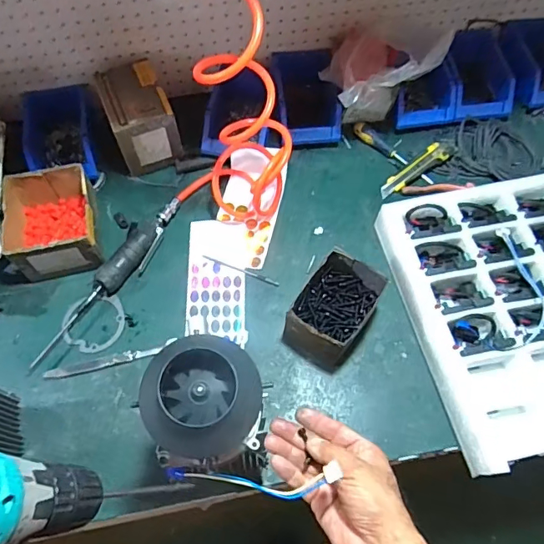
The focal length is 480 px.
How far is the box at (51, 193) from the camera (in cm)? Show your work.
Edges: (53, 167), (53, 278)
Actual size across the line of sight ≈ 18.7 cm
Size in the image = 278 - 167 = 111 px
Distance from the camera = focal length * actual size / size in the image = 480 * 18.7 / 111 = 80.9 cm
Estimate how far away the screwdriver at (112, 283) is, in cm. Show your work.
Edges: (174, 197), (34, 369)
Actual size across the line of sight ≈ 37.2 cm
Size in the image = sqrt((174 - 34)^2 + (369 - 197)^2) = 222 px
Distance from the camera = focal length * actual size / size in the image = 480 * 37.2 / 222 = 80.4 cm
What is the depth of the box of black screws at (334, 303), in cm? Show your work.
Edges: (364, 262), (303, 356)
Actual size across the line of sight ≈ 17.4 cm
Size in the image = sqrt((364 - 303)^2 + (356 - 262)^2) = 112 px
Distance from the camera = focal length * actual size / size in the image = 480 * 17.4 / 112 = 74.6 cm
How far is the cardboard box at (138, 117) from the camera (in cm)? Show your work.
Edges: (121, 64), (160, 168)
Actual size across the line of sight ≈ 20.7 cm
Size in the image = sqrt((160 - 121)^2 + (168 - 64)^2) = 111 px
Distance from the camera = focal length * actual size / size in the image = 480 * 20.7 / 111 = 89.5 cm
